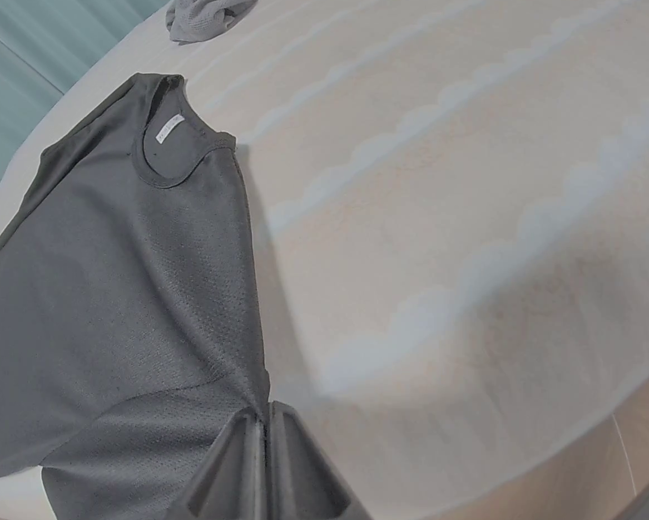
Which is farther away in this picture, the surface at (414, 11) or the surface at (316, 373)?
the surface at (414, 11)
I want to know how far the surface at (83, 312) is from the camera.
143 millimeters
What depth does the camera see the surface at (207, 26) at?
274 millimeters
